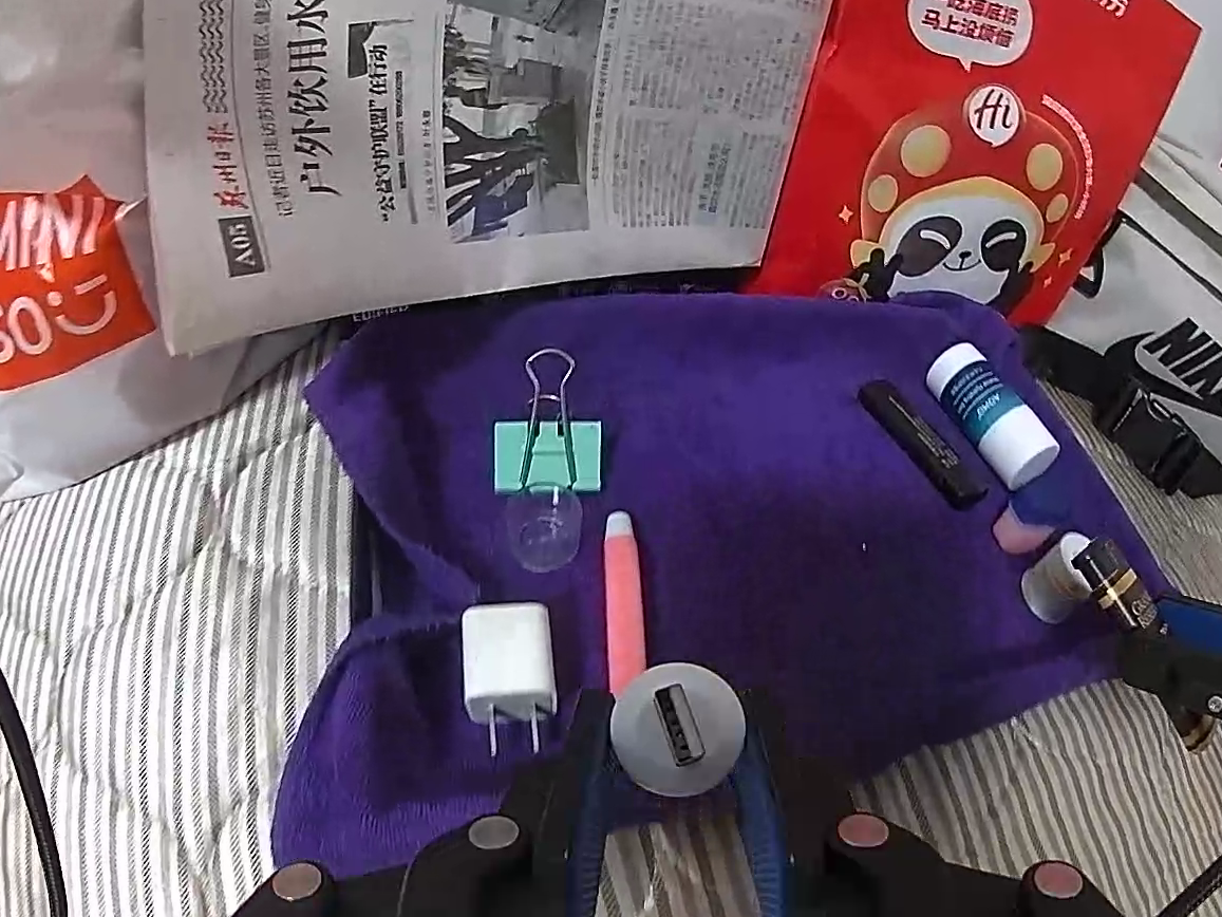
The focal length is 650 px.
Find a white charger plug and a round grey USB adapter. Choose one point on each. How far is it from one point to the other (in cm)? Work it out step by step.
White charger plug: pixel (507, 656), depth ≈ 18.3 cm
Round grey USB adapter: pixel (676, 727), depth ≈ 10.3 cm
Gap in the image plane ≈ 4.9 cm
Depth gap = 18.3 − 10.3 = 8.0 cm
Total distance = √(gap in the image plane² + depth gap²) = √(4.9² + 8.0²) = 9.4 cm
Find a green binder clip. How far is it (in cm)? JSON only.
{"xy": [546, 455], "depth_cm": 24.4}
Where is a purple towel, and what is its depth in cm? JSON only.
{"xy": [769, 529], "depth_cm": 25.8}
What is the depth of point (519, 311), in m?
0.26
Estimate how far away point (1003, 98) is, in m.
0.24
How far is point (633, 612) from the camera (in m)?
0.21
